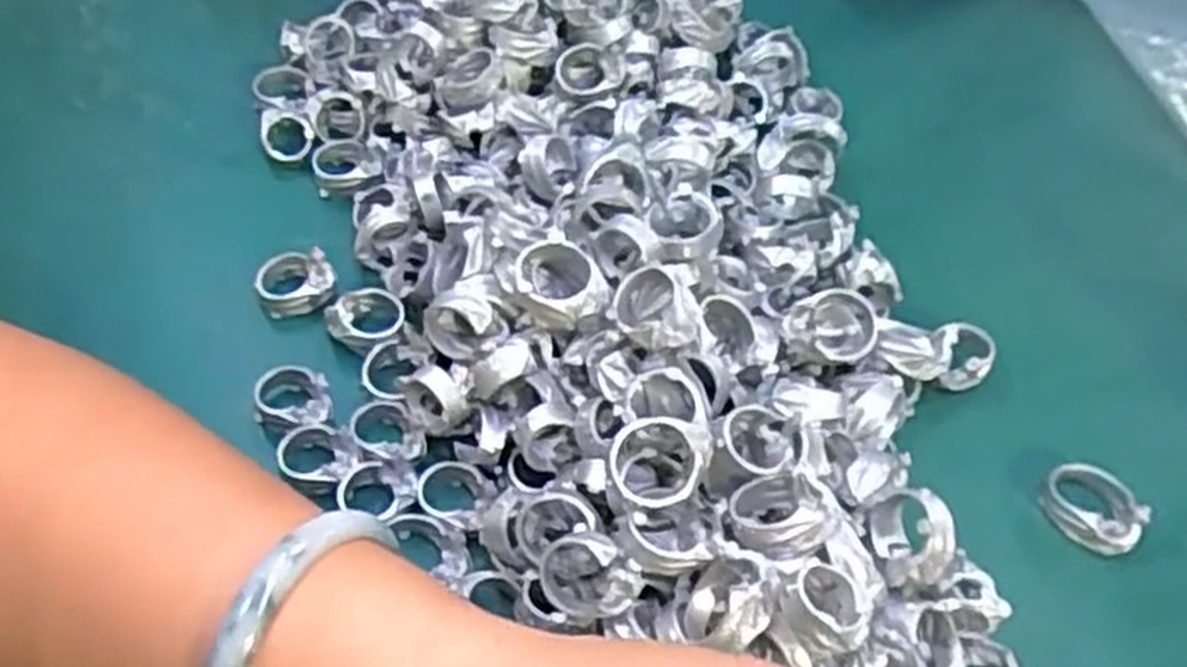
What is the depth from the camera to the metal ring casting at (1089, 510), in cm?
35.0
